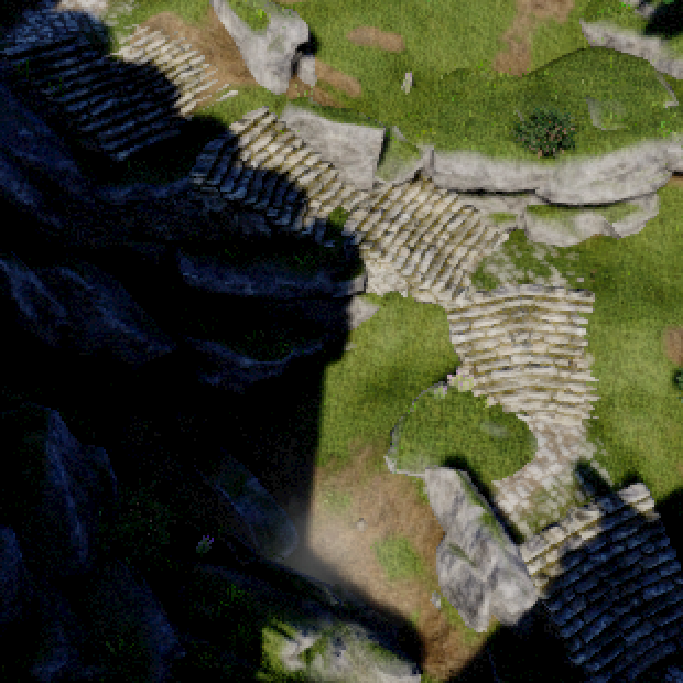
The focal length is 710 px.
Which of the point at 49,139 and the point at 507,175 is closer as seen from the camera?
the point at 49,139

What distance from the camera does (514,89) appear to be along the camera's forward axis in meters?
23.4

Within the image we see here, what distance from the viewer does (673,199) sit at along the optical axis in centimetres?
2072

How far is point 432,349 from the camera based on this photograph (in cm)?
2050

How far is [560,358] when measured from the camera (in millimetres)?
19460

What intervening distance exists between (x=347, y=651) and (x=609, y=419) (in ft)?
30.1

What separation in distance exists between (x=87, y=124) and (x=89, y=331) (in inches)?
213

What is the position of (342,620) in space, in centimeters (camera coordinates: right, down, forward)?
(11, 667, 1659)

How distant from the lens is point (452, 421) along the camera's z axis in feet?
62.5

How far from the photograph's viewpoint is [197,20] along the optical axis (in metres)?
22.2

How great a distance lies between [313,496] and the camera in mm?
19535

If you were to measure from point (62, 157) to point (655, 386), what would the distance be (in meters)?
16.6

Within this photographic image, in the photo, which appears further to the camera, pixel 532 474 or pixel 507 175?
pixel 507 175

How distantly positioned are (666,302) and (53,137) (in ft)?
55.5

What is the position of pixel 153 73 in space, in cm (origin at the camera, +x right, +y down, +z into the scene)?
(-510, -749, 2174)

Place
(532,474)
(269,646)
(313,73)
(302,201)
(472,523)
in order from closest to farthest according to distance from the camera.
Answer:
1. (269,646)
2. (472,523)
3. (532,474)
4. (302,201)
5. (313,73)

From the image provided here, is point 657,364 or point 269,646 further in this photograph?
point 657,364

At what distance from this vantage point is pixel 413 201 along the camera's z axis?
72.2ft

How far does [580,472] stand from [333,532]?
6.82 m

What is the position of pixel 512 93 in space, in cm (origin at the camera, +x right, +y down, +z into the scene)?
(577, -811, 2321)

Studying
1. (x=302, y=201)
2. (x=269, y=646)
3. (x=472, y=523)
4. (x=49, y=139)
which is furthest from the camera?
(x=302, y=201)

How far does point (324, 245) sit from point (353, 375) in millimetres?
3820

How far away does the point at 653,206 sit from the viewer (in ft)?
67.9
